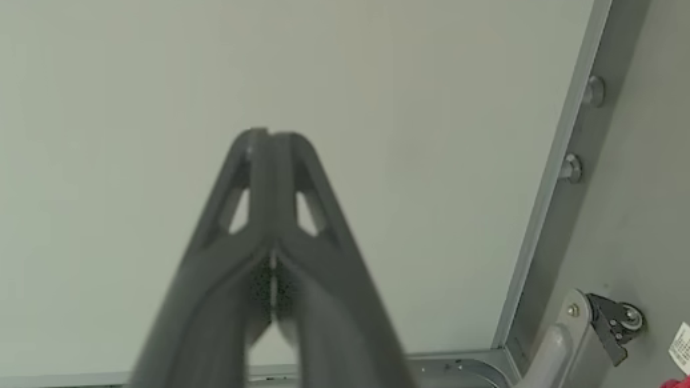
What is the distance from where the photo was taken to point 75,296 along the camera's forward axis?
0.781 m

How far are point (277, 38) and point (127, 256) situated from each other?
0.324m

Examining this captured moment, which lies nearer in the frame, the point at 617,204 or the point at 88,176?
the point at 88,176

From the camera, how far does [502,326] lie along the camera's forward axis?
38.18 inches

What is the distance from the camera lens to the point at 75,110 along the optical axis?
638mm

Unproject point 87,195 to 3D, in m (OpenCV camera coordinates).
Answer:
(-0.285, 0.004, 0.701)

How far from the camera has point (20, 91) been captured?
61.1 centimetres

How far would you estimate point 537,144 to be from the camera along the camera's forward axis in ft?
2.585

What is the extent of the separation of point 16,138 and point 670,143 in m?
0.680

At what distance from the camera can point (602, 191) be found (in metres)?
0.844

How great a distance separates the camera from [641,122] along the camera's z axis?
76.2cm

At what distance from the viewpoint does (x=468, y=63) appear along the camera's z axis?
0.704 meters

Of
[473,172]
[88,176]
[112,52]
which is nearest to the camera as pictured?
[112,52]

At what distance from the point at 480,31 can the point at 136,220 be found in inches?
16.99

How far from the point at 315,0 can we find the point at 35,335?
545 mm

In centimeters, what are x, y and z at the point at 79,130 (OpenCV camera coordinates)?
(-27.8, -6.4, 65.3)

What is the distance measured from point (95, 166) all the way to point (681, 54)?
618 millimetres

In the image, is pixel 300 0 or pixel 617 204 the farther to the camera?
pixel 617 204

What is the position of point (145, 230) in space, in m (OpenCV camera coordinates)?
(-0.230, 0.044, 0.748)

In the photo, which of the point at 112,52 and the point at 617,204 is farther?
the point at 617,204

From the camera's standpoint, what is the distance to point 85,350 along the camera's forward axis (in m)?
0.836

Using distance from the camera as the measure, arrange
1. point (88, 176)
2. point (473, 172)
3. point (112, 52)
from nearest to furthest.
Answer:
point (112, 52) → point (88, 176) → point (473, 172)

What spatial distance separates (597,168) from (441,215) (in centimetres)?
20.1
